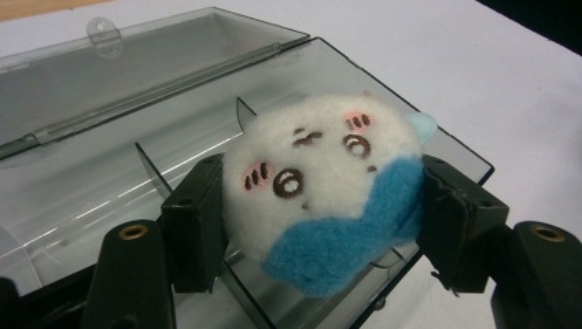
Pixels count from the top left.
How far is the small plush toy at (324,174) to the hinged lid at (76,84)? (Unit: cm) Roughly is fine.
20
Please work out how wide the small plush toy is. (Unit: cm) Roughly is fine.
6
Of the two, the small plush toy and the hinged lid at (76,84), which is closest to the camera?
small plush toy
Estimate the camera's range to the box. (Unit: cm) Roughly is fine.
16
